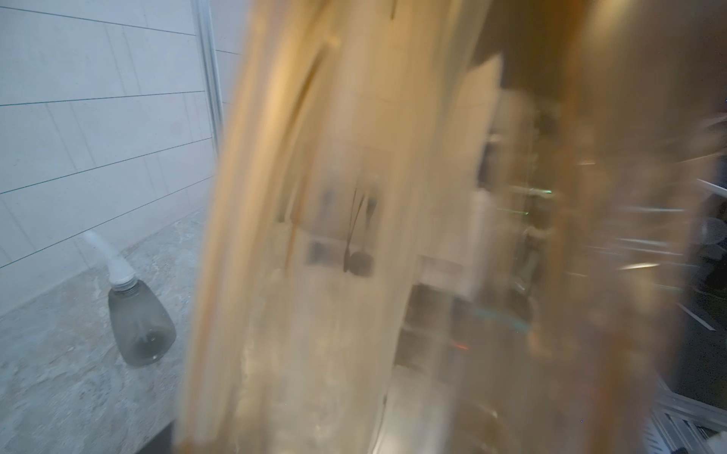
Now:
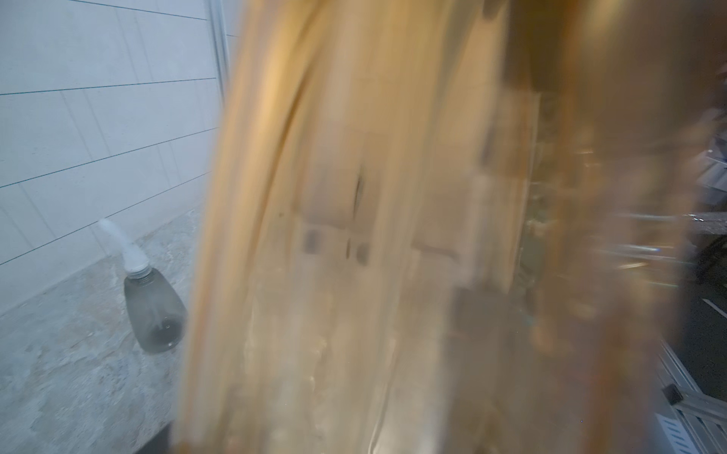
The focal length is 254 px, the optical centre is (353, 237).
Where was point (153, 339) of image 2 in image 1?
[137, 352]
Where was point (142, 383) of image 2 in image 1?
[125, 397]
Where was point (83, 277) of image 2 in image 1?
[63, 290]
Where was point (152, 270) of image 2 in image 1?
[138, 282]
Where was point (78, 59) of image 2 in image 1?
[64, 73]
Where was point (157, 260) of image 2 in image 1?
[142, 271]
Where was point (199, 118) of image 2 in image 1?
[187, 130]
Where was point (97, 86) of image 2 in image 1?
[83, 99]
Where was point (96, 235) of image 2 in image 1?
[79, 247]
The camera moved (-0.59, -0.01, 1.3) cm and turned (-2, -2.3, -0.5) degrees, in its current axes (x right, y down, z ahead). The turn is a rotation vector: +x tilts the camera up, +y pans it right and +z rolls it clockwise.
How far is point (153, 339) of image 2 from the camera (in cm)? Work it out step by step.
In image 1: (137, 352)
Lens distortion: small, but non-square pixels can throw off triangulation
Depth ~ 45.2 cm
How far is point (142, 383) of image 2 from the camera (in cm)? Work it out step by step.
In image 1: (125, 397)
Lens distortion: small, but non-square pixels can throw off triangulation
Depth ~ 40.0 cm
